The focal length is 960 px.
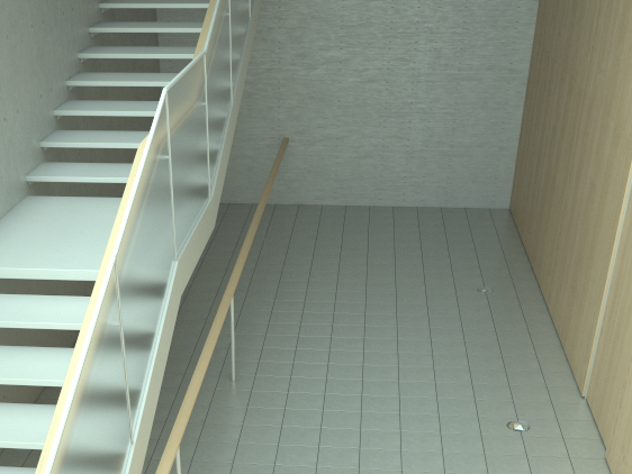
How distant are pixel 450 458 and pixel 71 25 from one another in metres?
5.35

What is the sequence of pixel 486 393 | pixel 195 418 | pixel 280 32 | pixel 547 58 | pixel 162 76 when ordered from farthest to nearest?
pixel 280 32 → pixel 547 58 → pixel 162 76 → pixel 486 393 → pixel 195 418

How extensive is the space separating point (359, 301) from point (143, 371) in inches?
211

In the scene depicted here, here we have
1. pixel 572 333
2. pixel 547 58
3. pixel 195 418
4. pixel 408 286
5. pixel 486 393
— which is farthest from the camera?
pixel 547 58

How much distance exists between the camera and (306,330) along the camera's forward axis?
9811 millimetres

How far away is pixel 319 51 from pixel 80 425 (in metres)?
10.0

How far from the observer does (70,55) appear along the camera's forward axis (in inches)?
381

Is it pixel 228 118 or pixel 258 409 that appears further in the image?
pixel 228 118

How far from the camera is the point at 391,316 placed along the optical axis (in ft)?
33.5

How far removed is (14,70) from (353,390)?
3696 mm

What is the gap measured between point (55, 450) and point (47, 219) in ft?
13.4

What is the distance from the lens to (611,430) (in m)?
7.35

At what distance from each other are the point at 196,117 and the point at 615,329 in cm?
353

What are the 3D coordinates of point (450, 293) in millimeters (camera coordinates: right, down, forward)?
(1456, 607, 10878)

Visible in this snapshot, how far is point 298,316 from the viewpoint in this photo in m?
10.2

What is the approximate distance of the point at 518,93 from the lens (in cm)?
1368

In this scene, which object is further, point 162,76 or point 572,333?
point 162,76

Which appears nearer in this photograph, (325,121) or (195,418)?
(195,418)

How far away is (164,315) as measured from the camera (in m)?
6.04

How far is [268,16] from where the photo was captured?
13.6 m

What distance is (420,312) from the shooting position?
10321mm

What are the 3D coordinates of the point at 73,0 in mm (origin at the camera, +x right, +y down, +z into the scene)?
(-2231, -2049, 9857)

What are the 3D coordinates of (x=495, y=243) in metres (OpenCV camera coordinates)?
(2.20, 0.11, 12.61)
